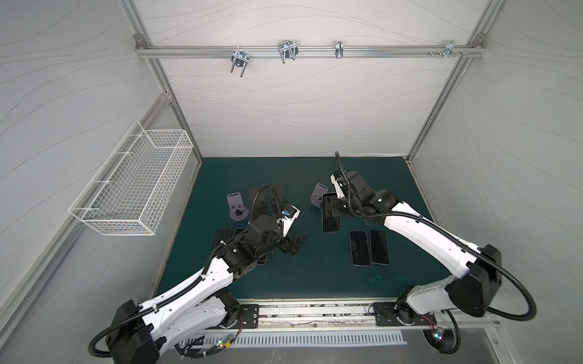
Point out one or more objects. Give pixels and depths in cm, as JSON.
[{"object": "purple round stand", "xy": [237, 210], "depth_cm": 97.5}, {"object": "black folding phone stand", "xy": [256, 194], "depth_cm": 96.0}, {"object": "white wire basket", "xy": [132, 192], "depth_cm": 69.8}, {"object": "aluminium cross rail", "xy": [465, 51], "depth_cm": 80.7}]
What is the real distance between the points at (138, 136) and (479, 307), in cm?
102.5
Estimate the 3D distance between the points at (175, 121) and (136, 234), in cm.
61.5
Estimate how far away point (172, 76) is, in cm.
91.1
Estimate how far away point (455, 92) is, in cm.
94.5
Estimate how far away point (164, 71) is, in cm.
89.5
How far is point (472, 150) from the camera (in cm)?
85.0
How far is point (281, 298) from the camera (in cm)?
79.4
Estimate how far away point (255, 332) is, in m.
0.723
